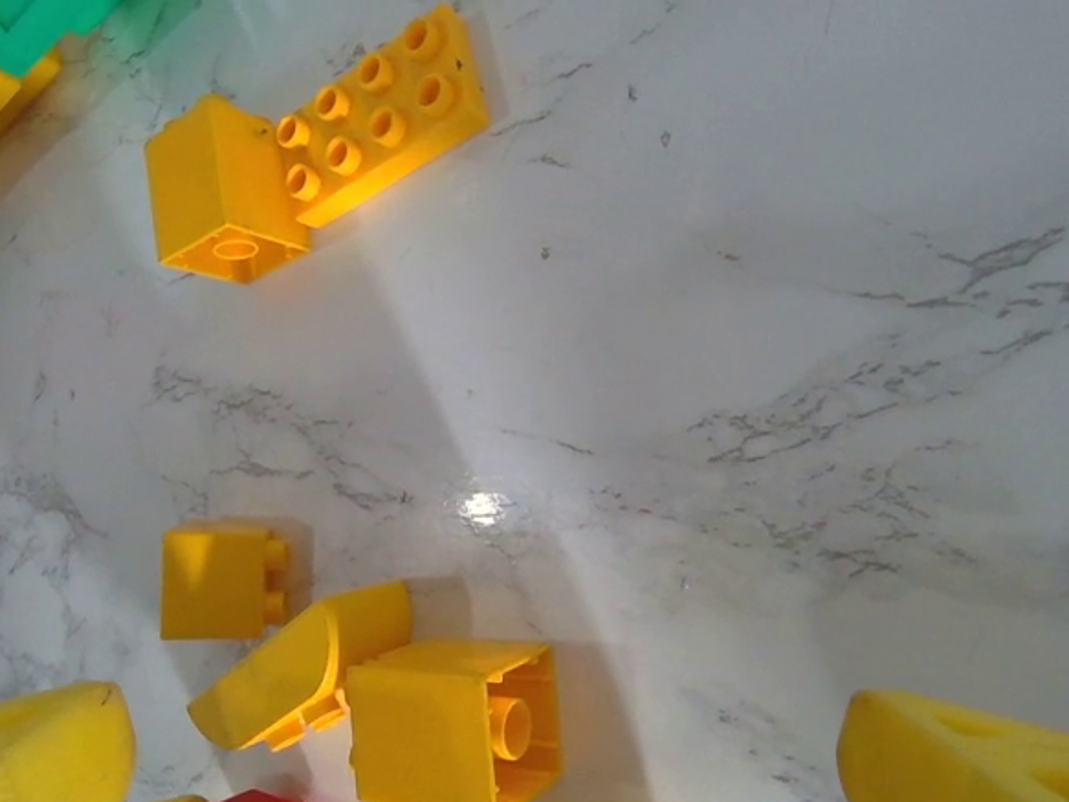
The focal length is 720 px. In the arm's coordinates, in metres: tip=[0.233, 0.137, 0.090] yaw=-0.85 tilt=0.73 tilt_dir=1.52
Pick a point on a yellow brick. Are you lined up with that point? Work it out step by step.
Yellow brick: at (455, 720)
Going straight down, the gripper lands at: (679, 626)
Gap right in the image ≈ -0.039 m
Gap up in the image ≈ -0.018 m
Image right, in the arm's axes = (cos(yaw), sin(yaw)) = (cos(-0.85), sin(-0.85)) = (0.660, -0.751)
Image up, in the arm's axes = (-sin(yaw), cos(yaw)) = (0.751, 0.660)
Move = gap right * image right + gap up * image up = -0.039 * (0.660, -0.751) + (-0.018) * (0.751, 0.660) = (-0.039, 0.017) m
Target = tip + move = (0.233, 0.137) + (-0.039, 0.017) = (0.194, 0.154) m
Distance to move = sqrt((-0.039)^2 + 0.017^2) = 0.043 m
Lined up (within 0.02 m)? 0.043 >= 0.02, so no
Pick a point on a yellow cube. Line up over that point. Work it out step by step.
Yellow cube: at (222, 215)
Going straight down, the gripper lands at: (679, 626)
Gap right in the image ≈ -0.112 m
Gap up in the image ≈ 0.103 m
Image right, in the arm's axes = (cos(yaw), sin(yaw)) = (cos(-0.85), sin(-0.85)) = (0.660, -0.751)
Image up, in the arm's axes = (-sin(yaw), cos(yaw)) = (0.751, 0.660)
Move = gap right * image right + gap up * image up = -0.112 * (0.660, -0.751) + 0.103 * (0.751, 0.660) = (0.003, 0.152) m
Target = tip + move = (0.233, 0.137) + (0.003, 0.152) = (0.236, 0.289) m
Distance to move = sqrt(0.003^2 + 0.152^2) = 0.152 m
Lined up to begin with (within 0.02 m)? 0.152 >= 0.02, so no
